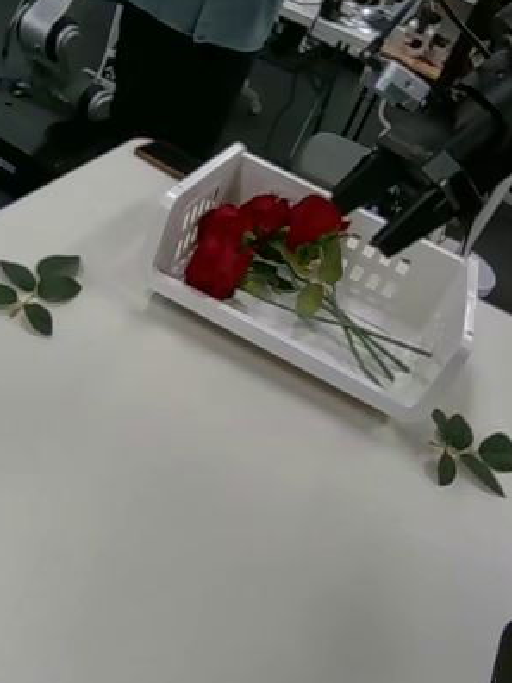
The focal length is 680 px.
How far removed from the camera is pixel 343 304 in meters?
0.92

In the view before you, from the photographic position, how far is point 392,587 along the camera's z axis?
597 mm

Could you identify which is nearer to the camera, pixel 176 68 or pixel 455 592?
pixel 455 592

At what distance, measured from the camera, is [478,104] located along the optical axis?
52.1 cm

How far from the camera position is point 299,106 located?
3741 millimetres

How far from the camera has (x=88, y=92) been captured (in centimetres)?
230.2

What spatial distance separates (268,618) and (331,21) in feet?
8.46

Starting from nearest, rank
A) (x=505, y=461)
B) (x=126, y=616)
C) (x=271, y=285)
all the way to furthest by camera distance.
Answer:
(x=126, y=616), (x=505, y=461), (x=271, y=285)

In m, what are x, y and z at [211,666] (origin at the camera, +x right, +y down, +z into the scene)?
(-0.032, 0.227, 0.480)

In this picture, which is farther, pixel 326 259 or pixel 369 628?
pixel 326 259

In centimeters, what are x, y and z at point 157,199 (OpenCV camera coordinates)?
(-14.6, -21.2, 98.6)

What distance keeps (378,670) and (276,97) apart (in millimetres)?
3686

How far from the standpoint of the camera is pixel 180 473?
60.2 centimetres

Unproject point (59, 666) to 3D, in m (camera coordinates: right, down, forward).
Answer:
(-0.128, 0.212, 0.438)

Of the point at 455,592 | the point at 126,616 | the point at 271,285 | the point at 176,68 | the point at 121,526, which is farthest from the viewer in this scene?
the point at 176,68

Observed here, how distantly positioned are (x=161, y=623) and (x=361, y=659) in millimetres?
158

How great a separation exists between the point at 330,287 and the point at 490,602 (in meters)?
0.41

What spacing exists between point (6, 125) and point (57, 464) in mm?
2005

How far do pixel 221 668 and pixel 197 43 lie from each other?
4.333 feet

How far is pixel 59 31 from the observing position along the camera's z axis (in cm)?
197.5

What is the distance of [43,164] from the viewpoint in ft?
6.98

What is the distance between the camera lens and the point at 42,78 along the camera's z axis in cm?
218.7

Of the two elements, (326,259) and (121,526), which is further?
(326,259)
